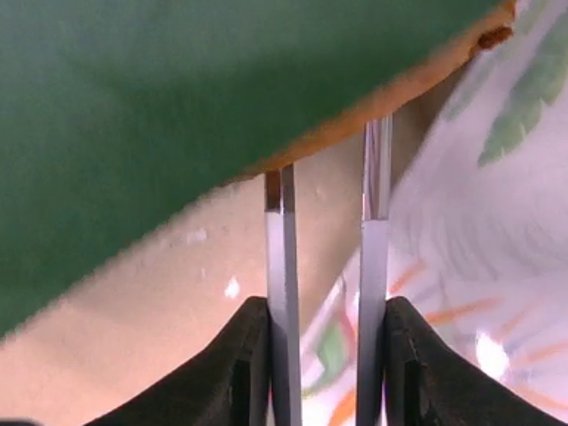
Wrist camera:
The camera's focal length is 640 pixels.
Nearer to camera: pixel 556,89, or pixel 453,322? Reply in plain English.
Pixel 556,89 is the nearer one.
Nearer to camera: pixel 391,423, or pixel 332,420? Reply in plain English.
Pixel 391,423 is the nearer one.
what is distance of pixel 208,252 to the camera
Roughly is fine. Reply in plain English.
Depth: 8 in.
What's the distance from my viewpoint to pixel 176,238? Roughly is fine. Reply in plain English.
Close to 8 in.
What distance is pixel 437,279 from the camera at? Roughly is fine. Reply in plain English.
Around 8 in.
